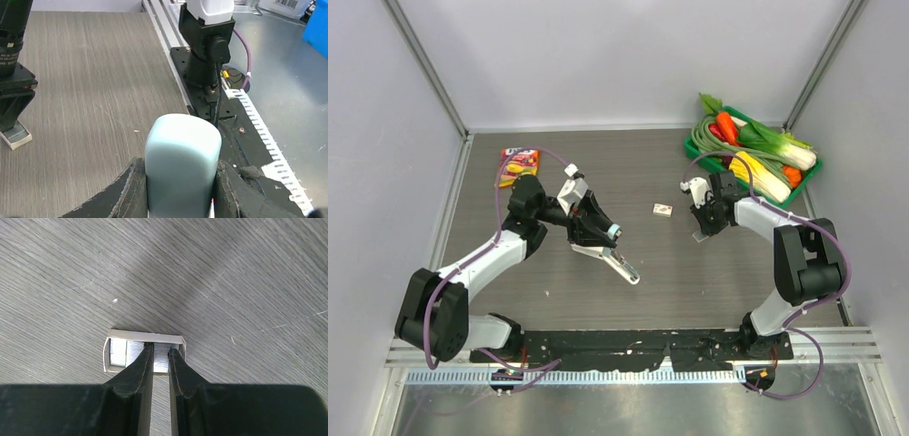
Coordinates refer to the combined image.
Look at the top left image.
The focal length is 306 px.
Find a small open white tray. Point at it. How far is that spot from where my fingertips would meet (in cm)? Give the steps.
Where the fingertips would meet: at (181, 165), depth ≈ 14.9 cm
Small open white tray: at (14, 135), depth ≈ 41.6 cm
Forward = object depth - fingertip depth = 41.6 - 14.9 = 26.7 cm
Right of the fingertips ≈ -23.5 cm
Down from the fingertips ≈ -0.7 cm
Distance = √(forward² + right² + down²) = √(26.7² + (-23.5)² + (-0.7)²) = 35.6 cm
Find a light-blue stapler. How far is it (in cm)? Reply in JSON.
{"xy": [181, 196], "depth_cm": 12.6}
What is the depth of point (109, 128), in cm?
47.1
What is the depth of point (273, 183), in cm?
45.8
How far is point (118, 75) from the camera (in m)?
0.554
